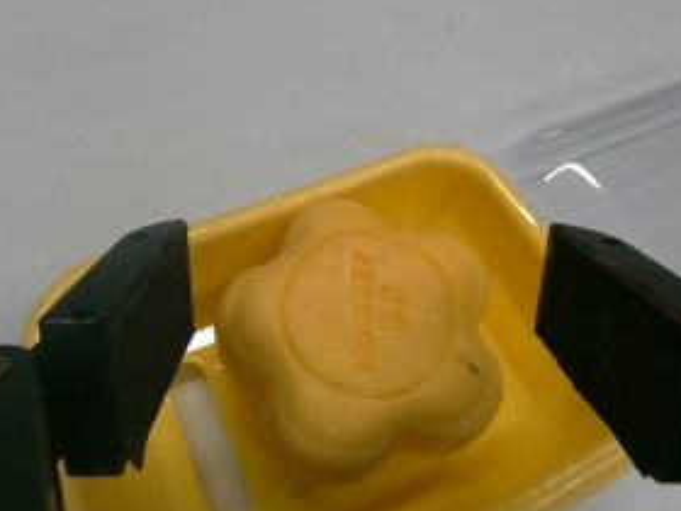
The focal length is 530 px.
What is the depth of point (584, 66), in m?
0.226
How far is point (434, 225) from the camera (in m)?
0.162
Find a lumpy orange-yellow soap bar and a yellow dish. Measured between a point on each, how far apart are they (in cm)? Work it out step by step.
Lumpy orange-yellow soap bar: pixel (351, 341), depth ≈ 10.8 cm
Yellow dish: pixel (543, 456), depth ≈ 11.8 cm
Difference in the image plane ≈ 5.2 cm
Depth difference = 11.8 − 10.8 = 1.0 cm
Straight-line distance = √(difference in the image plane² + depth difference²) = √(5.2² + 1.0²) = 5.3 cm
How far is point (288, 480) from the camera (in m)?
0.130
